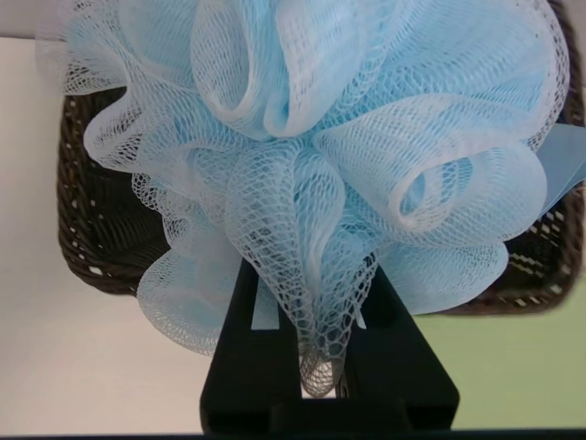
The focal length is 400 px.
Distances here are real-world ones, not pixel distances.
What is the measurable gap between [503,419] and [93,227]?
1.083 ft

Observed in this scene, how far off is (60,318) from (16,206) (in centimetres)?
9.8

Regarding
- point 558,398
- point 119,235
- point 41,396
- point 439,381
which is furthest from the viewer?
point 558,398

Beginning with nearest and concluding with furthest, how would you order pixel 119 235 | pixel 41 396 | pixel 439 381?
1. pixel 439 381
2. pixel 119 235
3. pixel 41 396

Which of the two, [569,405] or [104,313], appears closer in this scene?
[104,313]

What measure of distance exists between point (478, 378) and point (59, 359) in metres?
0.326

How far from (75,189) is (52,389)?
173mm

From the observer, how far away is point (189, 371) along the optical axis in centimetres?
29.7

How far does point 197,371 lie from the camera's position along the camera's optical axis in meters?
0.297

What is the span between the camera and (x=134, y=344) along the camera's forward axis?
296 millimetres

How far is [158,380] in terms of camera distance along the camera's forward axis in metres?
0.293

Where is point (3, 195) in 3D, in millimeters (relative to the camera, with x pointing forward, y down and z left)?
(303, -20, 235)

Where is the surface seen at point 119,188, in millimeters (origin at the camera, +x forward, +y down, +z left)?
(228, -19, 103)

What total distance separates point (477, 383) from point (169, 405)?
240 mm

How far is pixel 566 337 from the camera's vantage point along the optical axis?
0.329m

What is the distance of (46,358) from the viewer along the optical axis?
28.7 centimetres

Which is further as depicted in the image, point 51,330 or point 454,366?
point 454,366

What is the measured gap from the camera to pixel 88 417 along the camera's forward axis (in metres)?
0.284

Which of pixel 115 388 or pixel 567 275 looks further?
pixel 115 388

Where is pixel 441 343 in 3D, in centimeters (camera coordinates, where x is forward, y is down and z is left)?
(31.7, 9.7, -11.7)

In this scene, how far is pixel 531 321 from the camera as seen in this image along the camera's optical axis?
1.076 feet

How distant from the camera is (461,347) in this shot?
31.9 cm

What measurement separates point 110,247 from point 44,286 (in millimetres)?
124
